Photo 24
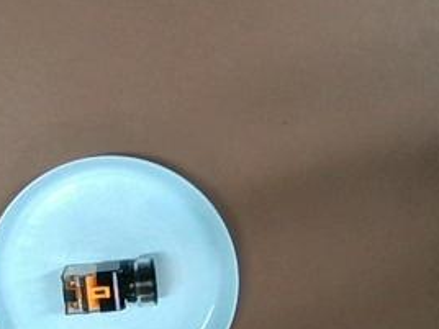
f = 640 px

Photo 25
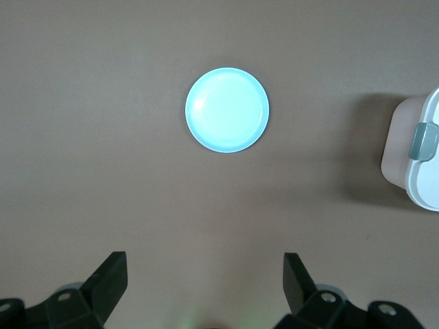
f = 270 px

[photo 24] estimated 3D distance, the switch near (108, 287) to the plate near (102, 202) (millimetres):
63
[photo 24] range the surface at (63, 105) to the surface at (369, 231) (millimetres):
248
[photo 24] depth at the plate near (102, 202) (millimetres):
458
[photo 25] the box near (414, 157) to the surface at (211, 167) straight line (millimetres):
400
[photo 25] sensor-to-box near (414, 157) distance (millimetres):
464
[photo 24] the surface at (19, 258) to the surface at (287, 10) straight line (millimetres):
267
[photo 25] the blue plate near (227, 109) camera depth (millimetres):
596
